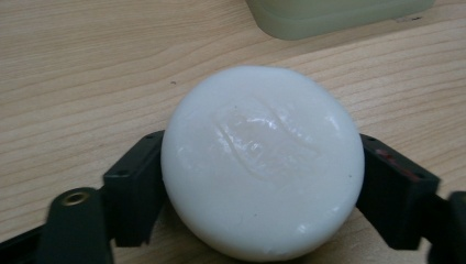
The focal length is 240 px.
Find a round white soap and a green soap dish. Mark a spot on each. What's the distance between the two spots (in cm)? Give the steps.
Round white soap: at (263, 156), depth ≈ 6.3 cm
Green soap dish: at (291, 19), depth ≈ 13.0 cm
Difference in the image plane ≈ 7.2 cm
Depth difference = 13.0 − 6.3 = 6.7 cm
Distance = √(difference in the image plane² + depth difference²) = √(7.2² + 6.7²) = 9.8 cm
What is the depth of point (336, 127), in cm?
6.5
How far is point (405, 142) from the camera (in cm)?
11.3
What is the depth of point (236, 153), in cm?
6.3
